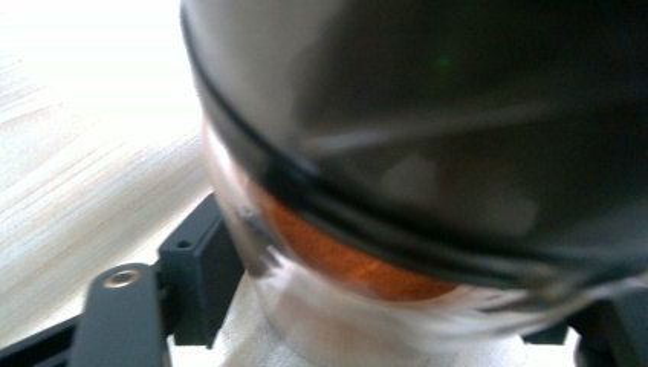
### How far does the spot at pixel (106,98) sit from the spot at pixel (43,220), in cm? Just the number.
6.6

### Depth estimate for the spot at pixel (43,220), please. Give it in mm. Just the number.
126

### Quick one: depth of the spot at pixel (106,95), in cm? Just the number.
16.2

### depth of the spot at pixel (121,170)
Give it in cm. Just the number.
14.0

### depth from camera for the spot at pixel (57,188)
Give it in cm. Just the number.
13.3

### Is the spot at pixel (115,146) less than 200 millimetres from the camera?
yes

